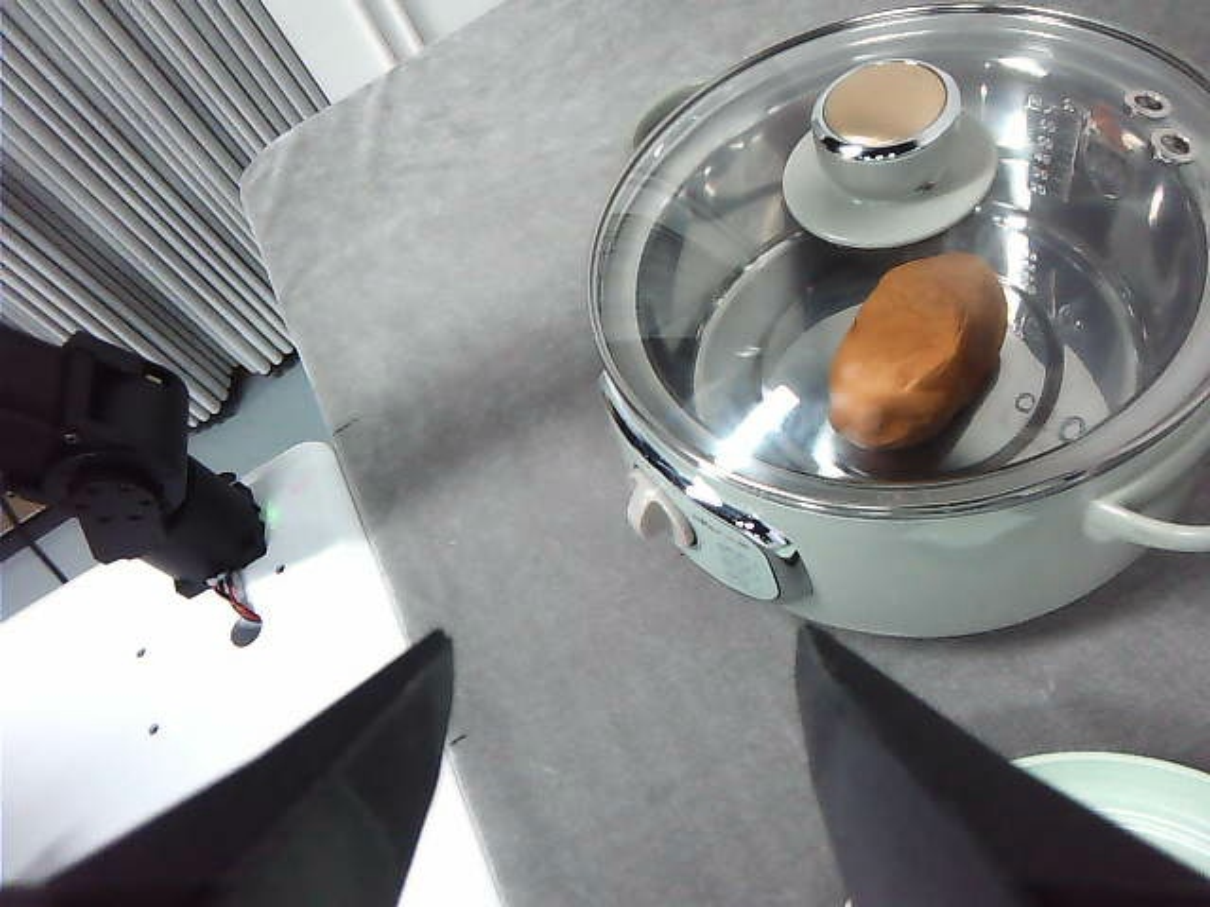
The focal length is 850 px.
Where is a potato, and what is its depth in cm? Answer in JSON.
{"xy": [917, 354], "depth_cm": 33.0}
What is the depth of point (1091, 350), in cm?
37.0
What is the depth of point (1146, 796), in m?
0.31
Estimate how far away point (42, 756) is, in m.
0.48
